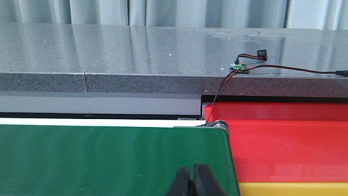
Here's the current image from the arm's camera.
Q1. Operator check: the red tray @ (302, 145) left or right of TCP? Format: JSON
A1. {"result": "right"}

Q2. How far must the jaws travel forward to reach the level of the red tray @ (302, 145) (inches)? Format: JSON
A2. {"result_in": 14.4}

